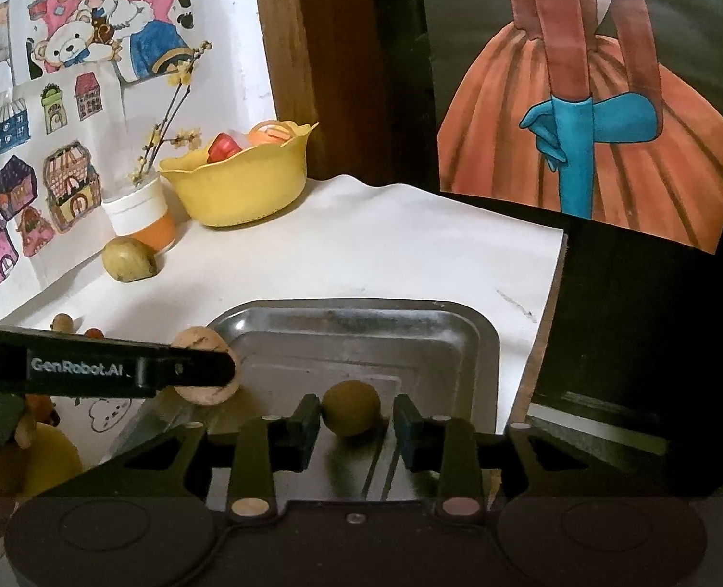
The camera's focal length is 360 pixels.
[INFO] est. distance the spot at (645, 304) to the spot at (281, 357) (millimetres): 725
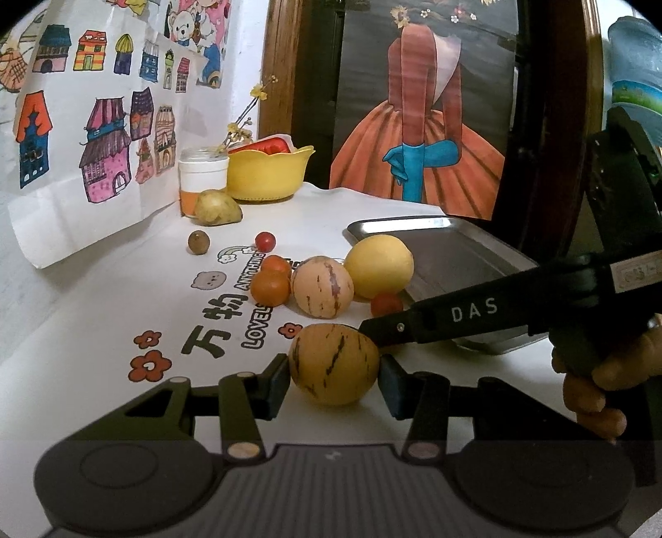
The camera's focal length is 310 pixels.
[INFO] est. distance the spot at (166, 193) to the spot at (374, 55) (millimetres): 737
